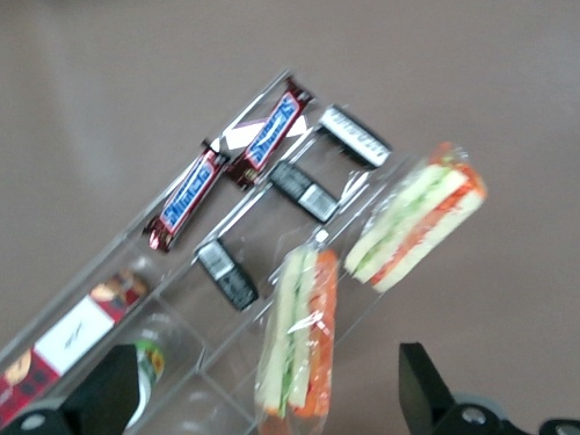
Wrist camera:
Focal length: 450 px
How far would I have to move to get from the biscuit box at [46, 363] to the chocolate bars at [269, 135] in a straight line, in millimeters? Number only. 334
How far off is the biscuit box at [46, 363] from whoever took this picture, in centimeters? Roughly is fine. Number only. 46
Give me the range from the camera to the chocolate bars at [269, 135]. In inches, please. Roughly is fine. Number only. 20
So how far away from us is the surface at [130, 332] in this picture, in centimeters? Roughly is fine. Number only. 56
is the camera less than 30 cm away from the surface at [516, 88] No.
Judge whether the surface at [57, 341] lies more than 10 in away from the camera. Yes.
